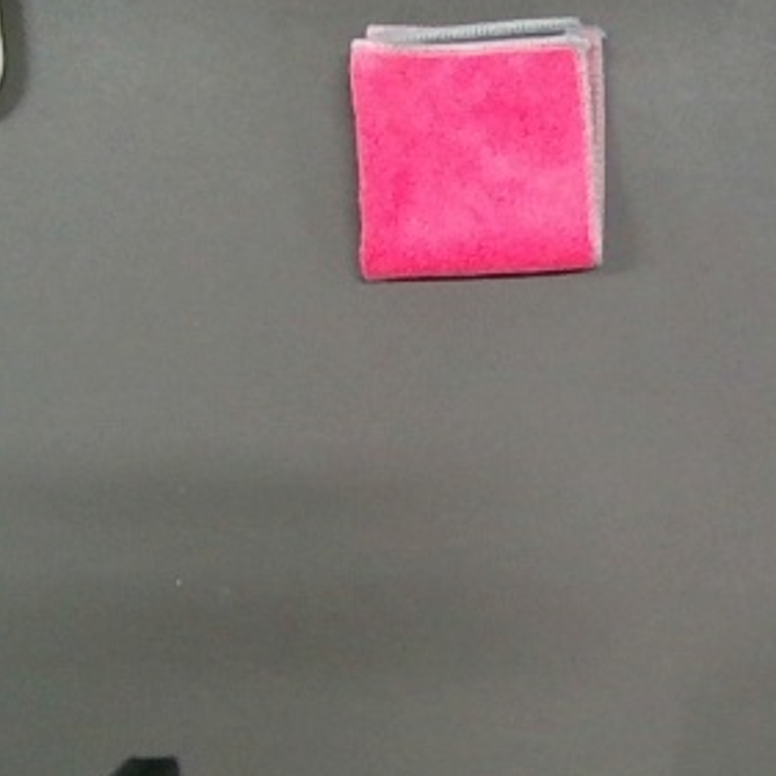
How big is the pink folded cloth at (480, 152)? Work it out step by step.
Real size ≈ 11.9 cm
Endpoints: (474, 26), (486, 275)
Size in the image = √((486 - 474)² + (275 - 26)²) = 249 px
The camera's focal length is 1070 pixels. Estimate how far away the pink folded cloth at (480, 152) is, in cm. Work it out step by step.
Depth = focal length · real size / size in the image = 1070 · 11.9 / 249 = 51.1 cm
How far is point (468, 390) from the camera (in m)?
0.56
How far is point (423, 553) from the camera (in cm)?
58.0
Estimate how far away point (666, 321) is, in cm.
55.1
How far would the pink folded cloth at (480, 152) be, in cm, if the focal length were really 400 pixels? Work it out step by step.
Depth = focal length · real size / size in the image = 400 · 11.9 / 249 = 19.1 cm
